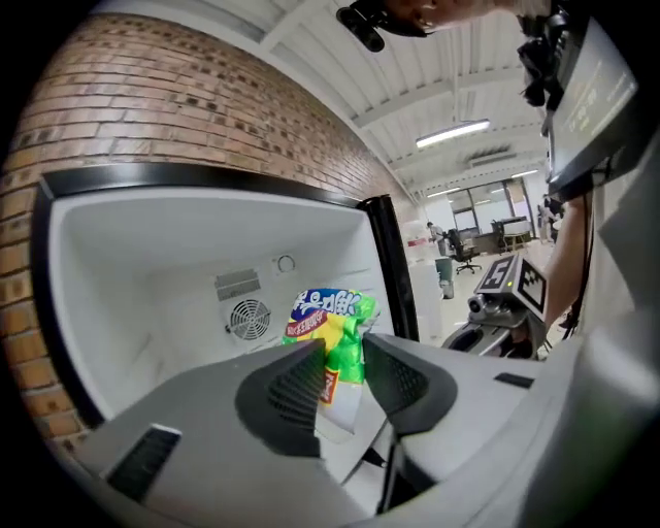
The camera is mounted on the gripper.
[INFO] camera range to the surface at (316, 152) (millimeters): 810
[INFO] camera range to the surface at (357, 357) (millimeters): 103
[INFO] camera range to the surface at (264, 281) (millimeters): 316
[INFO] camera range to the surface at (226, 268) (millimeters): 248
